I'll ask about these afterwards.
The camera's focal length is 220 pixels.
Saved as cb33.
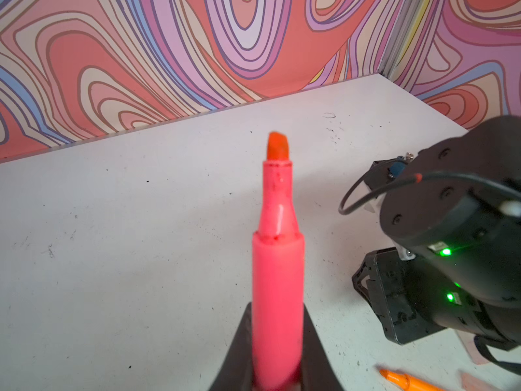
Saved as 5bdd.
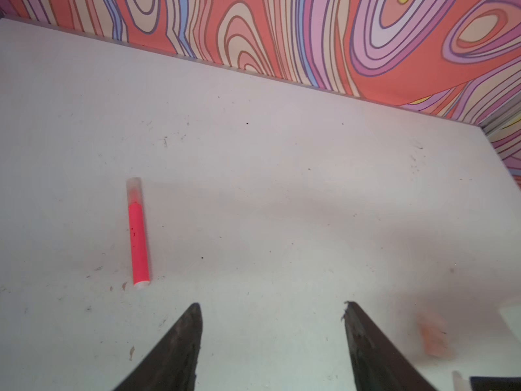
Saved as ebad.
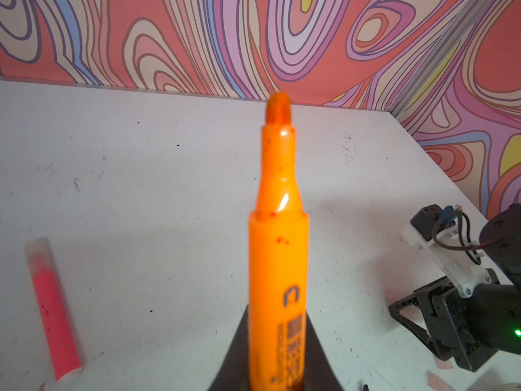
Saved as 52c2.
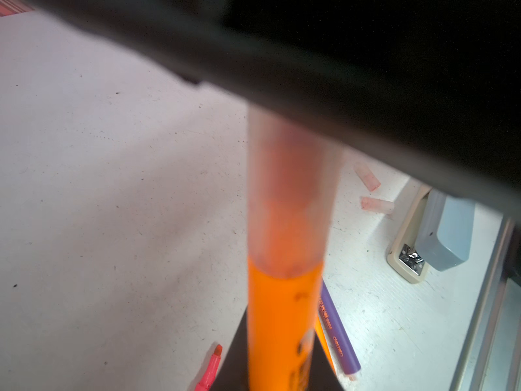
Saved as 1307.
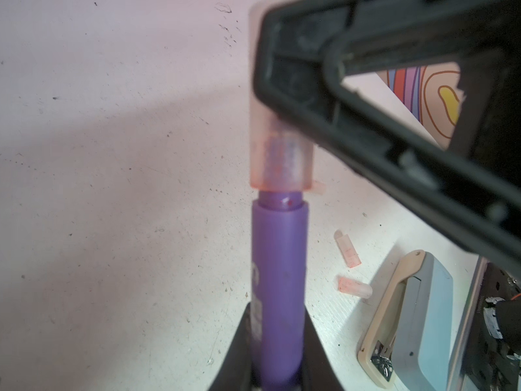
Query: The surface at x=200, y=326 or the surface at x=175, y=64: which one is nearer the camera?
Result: That would be the surface at x=200, y=326.
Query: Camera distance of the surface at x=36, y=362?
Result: That's 15.8 centimetres.
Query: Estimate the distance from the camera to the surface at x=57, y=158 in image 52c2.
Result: The surface at x=57, y=158 in image 52c2 sits about 25.1 centimetres away.
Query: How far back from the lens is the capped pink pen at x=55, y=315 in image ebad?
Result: Around 21.4 centimetres.
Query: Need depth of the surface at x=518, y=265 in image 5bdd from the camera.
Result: It's 38.4 centimetres away.
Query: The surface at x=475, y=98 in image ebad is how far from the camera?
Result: The depth is 55.0 centimetres.
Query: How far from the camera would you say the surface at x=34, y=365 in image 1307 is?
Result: Maybe 15.7 centimetres.
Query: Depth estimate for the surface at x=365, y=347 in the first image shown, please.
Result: Depth: 23.9 centimetres.
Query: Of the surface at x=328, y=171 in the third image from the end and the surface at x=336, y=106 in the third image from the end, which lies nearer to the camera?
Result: It looks like the surface at x=328, y=171 in the third image from the end is nearer.
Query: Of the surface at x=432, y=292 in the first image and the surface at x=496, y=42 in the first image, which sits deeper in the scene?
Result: Farther: the surface at x=496, y=42 in the first image
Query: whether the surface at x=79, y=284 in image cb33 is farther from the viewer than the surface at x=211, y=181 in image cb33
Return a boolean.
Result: false
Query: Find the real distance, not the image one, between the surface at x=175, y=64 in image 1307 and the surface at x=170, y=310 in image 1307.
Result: Looks like 28.1 centimetres.
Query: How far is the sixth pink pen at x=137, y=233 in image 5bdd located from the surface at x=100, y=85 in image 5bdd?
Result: Close to 27.1 centimetres.
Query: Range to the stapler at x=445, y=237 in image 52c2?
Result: The depth is 19.0 centimetres.
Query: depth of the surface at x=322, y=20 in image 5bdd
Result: 43.0 centimetres or so.
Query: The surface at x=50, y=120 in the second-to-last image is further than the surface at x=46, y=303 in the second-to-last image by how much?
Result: Around 7.9 centimetres, I think.
